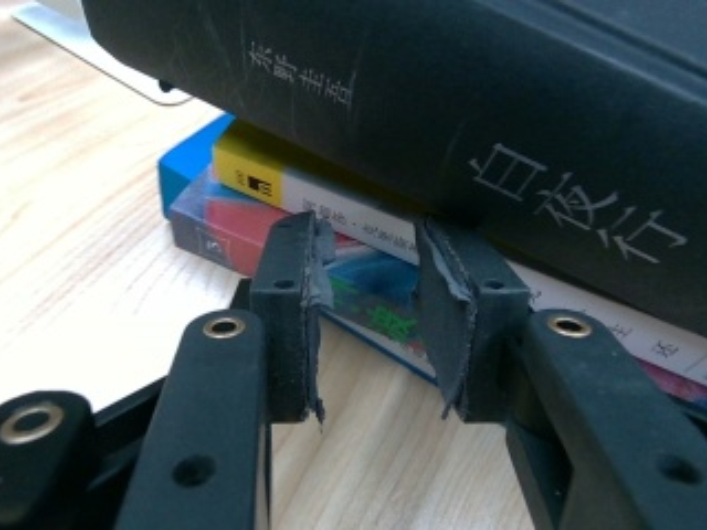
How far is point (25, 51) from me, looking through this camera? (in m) About 0.249 m.
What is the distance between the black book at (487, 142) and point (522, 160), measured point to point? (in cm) About 0.7 cm.
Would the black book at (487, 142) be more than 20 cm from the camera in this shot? No.
